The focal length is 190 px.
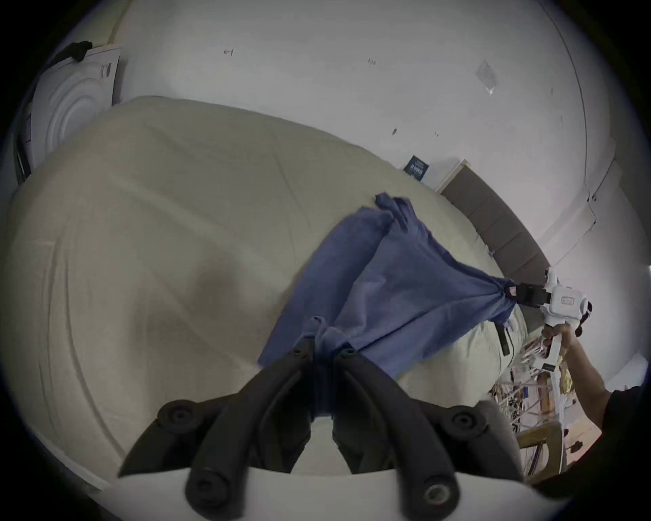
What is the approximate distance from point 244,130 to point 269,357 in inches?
22.96

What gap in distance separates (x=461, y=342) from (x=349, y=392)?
37.9cm

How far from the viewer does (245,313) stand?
180 millimetres

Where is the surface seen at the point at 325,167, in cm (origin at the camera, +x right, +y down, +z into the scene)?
(-0.2, -25.6, 48.5)

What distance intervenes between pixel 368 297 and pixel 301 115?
945mm

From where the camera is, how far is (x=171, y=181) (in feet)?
0.730

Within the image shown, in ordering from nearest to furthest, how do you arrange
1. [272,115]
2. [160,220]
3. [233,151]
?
[160,220]
[233,151]
[272,115]

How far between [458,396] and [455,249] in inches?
20.47

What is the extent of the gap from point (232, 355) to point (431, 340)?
0.868 feet

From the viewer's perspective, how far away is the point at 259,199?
28.7cm

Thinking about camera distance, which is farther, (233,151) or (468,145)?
(468,145)

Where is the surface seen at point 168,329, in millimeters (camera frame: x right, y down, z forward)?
(-147, 64, 132)

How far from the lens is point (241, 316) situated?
0.176 metres

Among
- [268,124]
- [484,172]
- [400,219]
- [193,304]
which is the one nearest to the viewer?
[193,304]

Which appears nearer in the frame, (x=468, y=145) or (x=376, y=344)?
(x=376, y=344)

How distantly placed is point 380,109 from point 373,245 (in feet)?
3.048

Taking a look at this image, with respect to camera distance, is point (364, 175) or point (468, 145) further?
point (468, 145)

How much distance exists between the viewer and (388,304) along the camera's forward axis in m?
0.253

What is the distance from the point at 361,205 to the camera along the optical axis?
433 millimetres

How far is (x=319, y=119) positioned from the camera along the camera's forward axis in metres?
0.801

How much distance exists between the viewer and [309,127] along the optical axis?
2.524 ft

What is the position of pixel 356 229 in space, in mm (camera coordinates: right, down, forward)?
(55, -59, 344)

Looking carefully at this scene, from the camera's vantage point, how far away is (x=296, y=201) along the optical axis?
1.072ft
